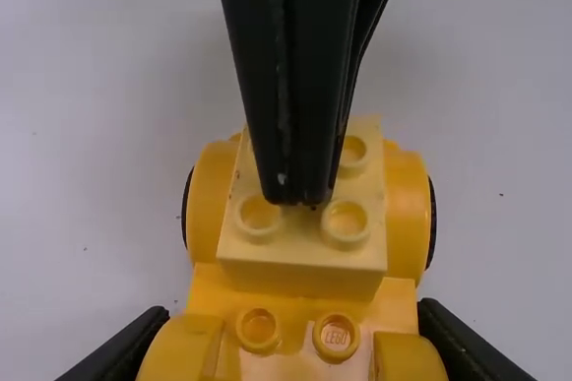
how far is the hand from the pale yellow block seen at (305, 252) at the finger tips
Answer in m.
0.03

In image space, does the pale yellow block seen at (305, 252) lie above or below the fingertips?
above

